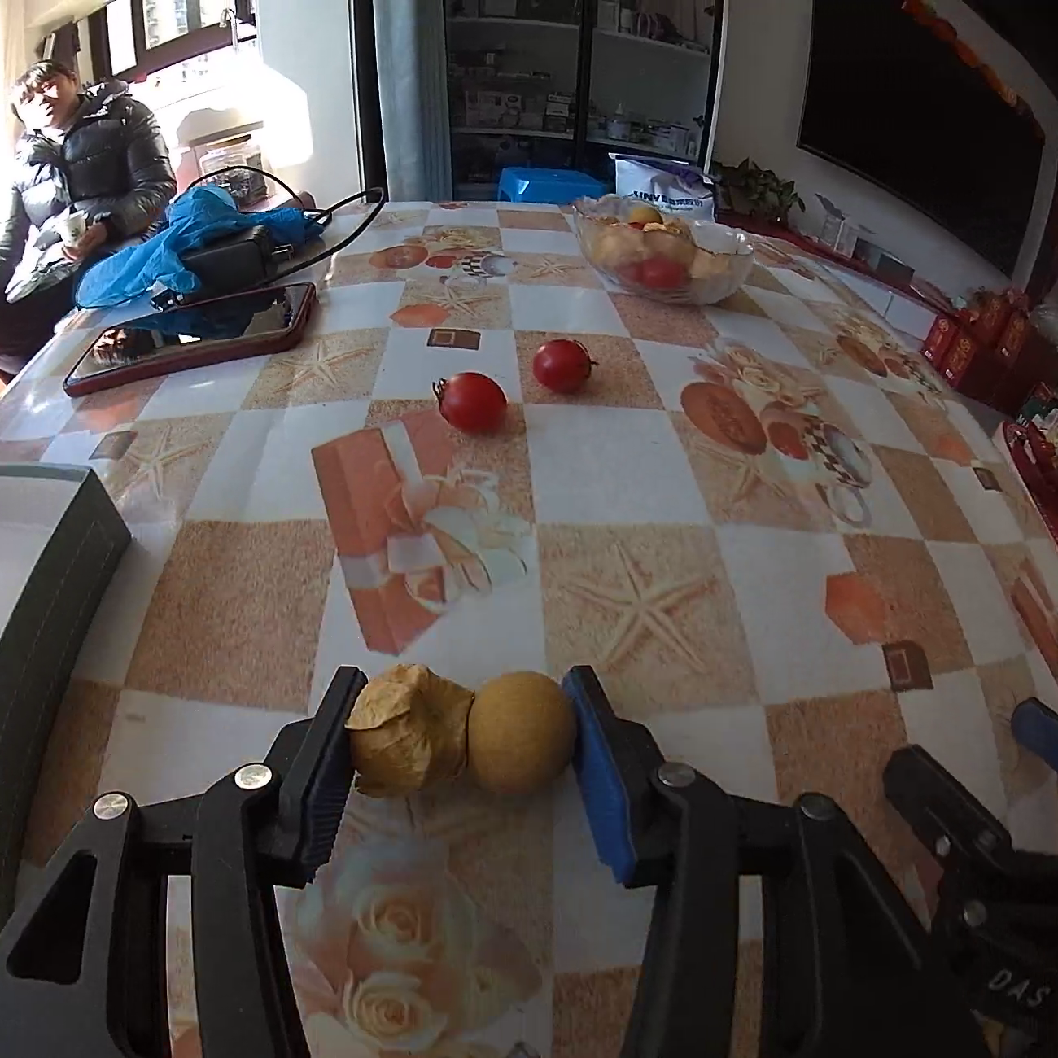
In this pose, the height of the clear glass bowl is 1.8 inches.
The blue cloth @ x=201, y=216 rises 2.7 inches from the table.
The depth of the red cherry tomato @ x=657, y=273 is 9.7 inches.
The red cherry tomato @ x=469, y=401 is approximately 1.0 inches in width.
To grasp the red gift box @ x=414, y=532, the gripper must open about 2.2 inches.
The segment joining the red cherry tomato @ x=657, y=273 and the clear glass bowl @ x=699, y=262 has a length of 1.1 inches.
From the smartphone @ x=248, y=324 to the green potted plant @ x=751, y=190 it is 82.0 inches.
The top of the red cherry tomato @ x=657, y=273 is 1.1 inches above the table.
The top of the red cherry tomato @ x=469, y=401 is 0.8 inches above the table.
